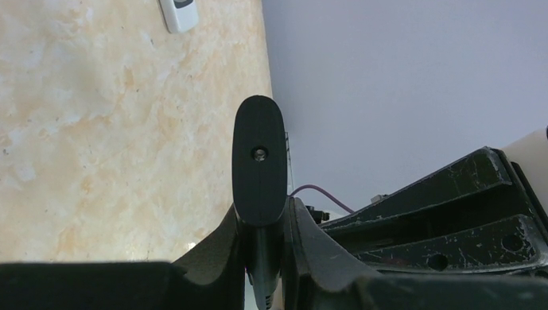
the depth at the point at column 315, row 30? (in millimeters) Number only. 735
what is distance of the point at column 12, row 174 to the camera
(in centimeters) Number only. 23.4
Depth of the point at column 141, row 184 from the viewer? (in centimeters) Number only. 36.4
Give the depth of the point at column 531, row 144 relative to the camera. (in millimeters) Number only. 175
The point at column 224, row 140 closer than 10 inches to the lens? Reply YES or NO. NO.
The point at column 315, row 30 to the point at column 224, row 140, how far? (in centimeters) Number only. 34.7
